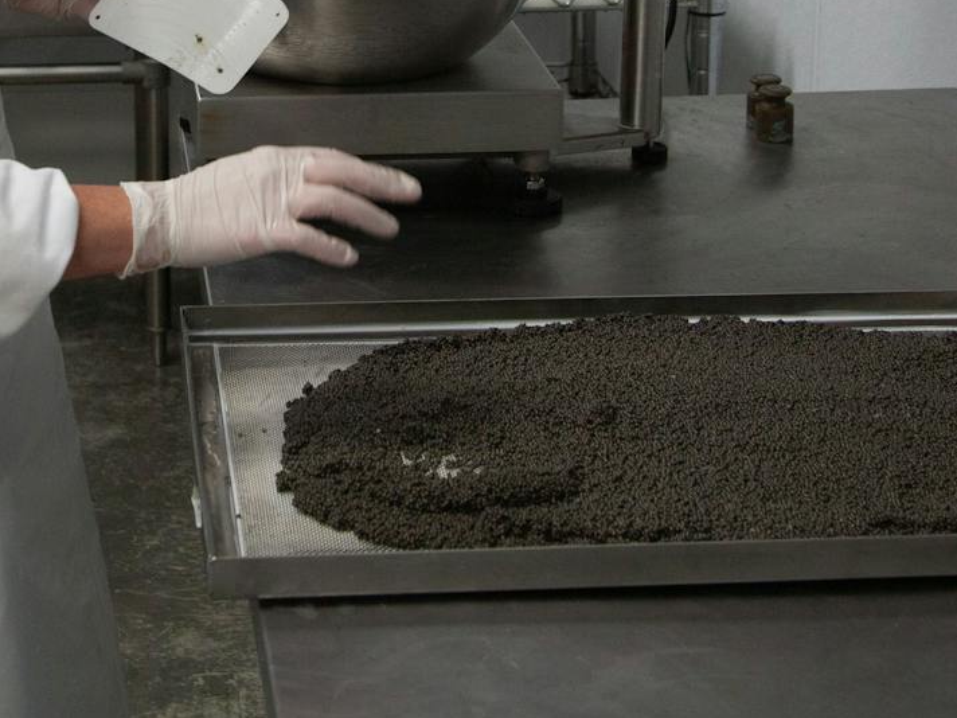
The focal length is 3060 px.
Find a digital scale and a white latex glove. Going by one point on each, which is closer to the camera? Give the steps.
Digital scale: at (508, 77), depth ≈ 237.0 cm
White latex glove: at (262, 209), depth ≈ 196.7 cm
Comparison: 196.7 < 237.0
Answer: white latex glove
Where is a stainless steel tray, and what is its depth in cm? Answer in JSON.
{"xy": [348, 564], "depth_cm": 177.8}
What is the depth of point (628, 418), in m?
1.922
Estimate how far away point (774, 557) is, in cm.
177.3
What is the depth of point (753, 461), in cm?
186.5
